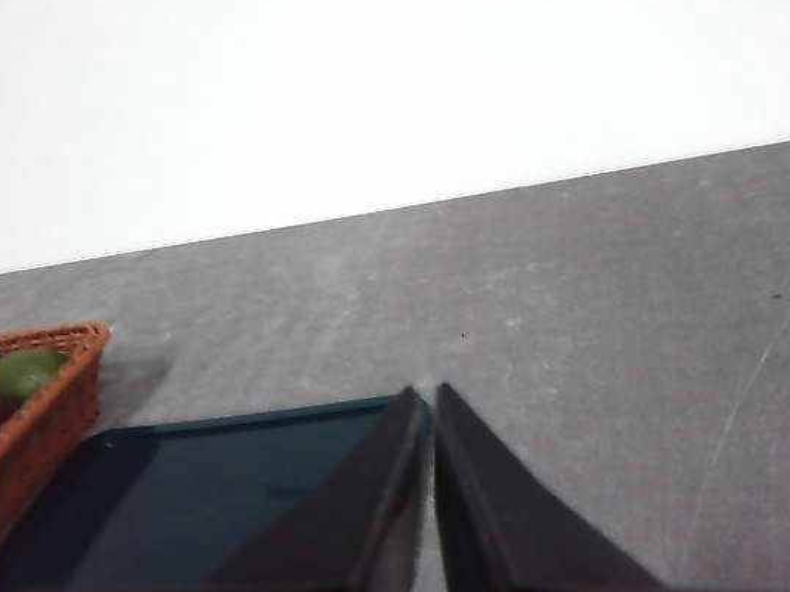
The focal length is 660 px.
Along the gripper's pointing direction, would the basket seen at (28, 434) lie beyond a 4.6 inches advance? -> yes
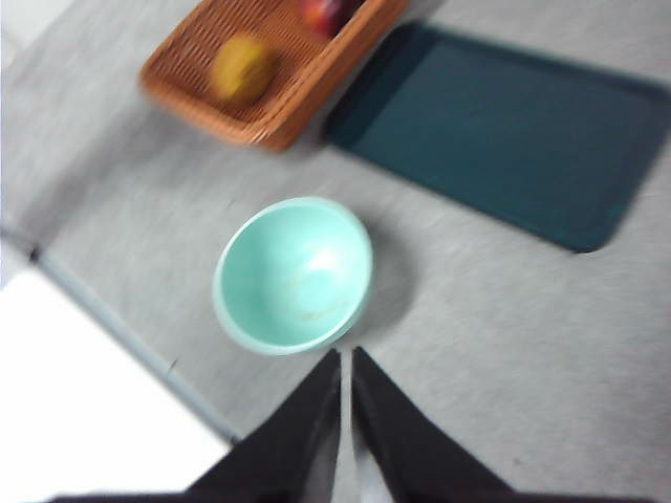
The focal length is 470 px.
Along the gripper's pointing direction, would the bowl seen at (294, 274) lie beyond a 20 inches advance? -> no
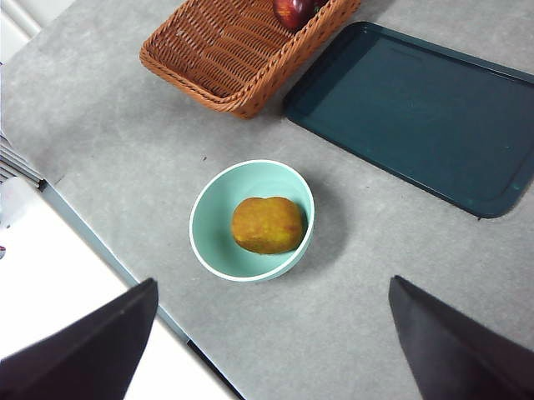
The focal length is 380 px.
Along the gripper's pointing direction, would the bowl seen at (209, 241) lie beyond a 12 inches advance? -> no
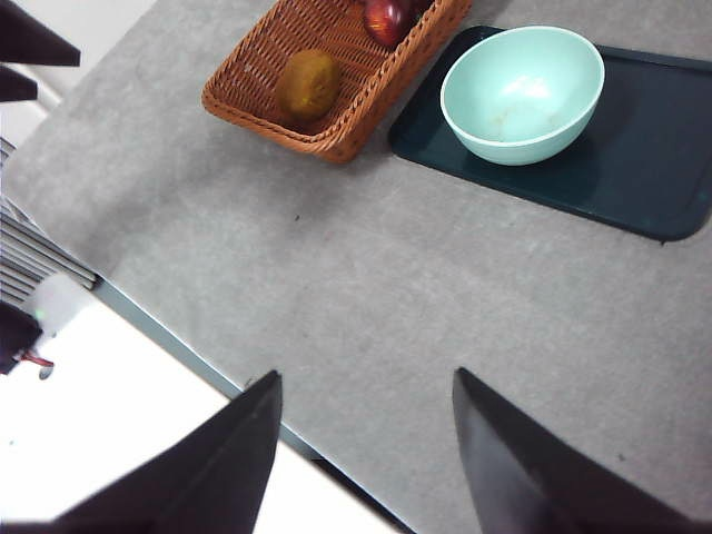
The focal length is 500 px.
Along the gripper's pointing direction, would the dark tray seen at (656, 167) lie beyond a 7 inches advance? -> yes
